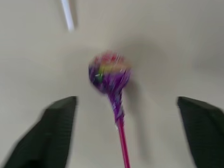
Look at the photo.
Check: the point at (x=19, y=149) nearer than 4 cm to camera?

no

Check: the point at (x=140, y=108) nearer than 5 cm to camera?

no

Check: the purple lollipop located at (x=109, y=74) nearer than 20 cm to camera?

yes

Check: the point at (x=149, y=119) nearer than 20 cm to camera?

yes

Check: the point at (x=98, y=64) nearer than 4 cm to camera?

no

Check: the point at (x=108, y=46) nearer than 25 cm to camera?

yes

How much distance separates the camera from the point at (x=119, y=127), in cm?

roughly 11 cm

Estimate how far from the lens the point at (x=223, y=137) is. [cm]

roughly 6 cm

